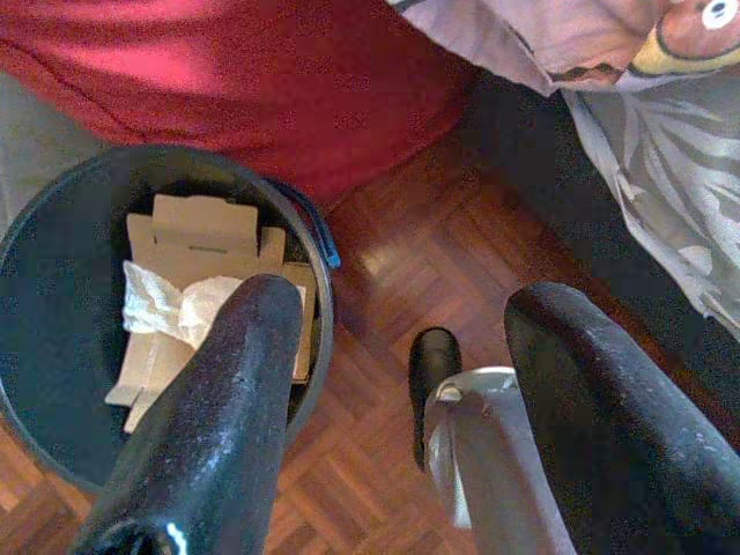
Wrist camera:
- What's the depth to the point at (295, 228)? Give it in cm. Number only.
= 38.8
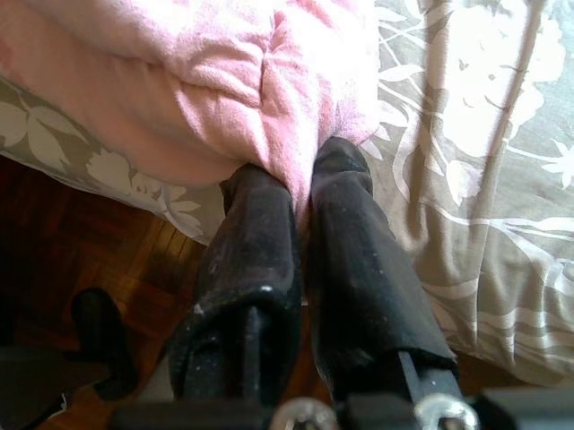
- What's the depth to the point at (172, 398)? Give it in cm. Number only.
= 6.2
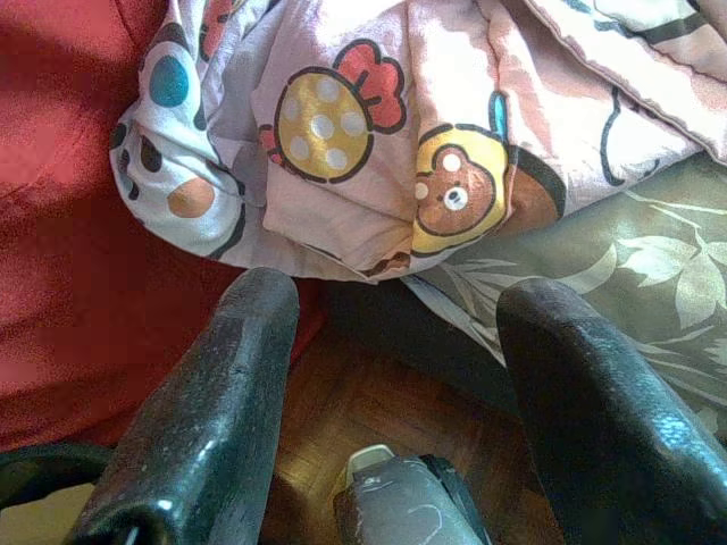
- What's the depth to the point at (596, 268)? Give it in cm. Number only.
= 30.4
